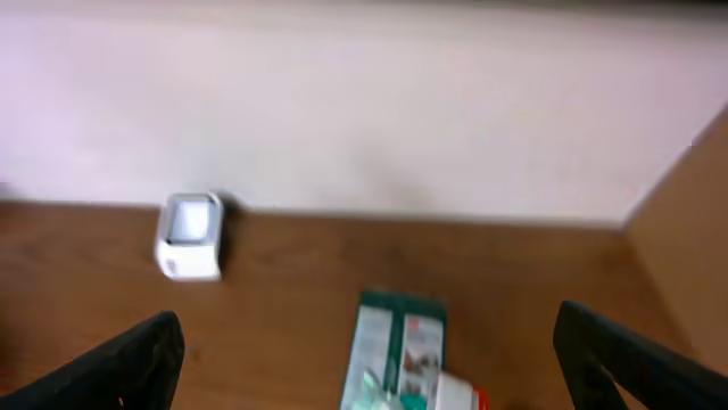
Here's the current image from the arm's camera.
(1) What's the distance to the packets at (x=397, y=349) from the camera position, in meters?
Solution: Roughly 0.532 m
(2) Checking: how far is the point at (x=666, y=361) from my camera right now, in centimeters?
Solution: Roughly 6.3 cm
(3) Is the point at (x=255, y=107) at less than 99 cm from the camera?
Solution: Yep
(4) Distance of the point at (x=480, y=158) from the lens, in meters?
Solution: Roughly 0.609 m
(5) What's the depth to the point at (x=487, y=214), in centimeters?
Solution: Roughly 71.1 cm
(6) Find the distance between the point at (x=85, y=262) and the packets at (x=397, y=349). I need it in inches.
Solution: Roughly 20.9 in
